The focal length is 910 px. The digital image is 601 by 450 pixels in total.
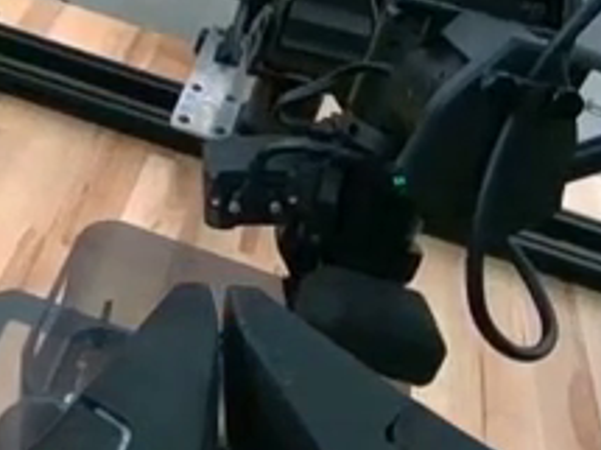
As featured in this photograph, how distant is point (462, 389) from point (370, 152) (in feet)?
0.860

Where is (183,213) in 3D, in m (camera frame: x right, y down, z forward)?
(-0.090, -0.009, 0.675)

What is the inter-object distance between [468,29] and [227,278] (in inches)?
11.33

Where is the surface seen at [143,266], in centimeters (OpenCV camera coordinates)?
(-10.8, 2.8, 60.9)

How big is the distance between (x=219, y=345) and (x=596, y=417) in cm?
61.4

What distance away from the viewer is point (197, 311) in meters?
0.097

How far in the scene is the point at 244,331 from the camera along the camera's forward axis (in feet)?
0.303

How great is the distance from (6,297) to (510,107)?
0.344 metres

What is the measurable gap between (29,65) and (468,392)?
422mm

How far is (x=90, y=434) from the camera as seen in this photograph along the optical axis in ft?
0.222

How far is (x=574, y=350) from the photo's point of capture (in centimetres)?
70.5

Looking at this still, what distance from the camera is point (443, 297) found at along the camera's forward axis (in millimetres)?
703

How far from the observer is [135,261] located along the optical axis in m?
0.611

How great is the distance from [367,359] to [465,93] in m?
0.117

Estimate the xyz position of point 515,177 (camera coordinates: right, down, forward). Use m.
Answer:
(0.078, -0.018, 0.357)

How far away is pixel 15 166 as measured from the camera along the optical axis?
0.648 meters

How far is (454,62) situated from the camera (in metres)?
0.364

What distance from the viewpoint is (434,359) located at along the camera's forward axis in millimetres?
395

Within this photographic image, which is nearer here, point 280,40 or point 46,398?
point 46,398
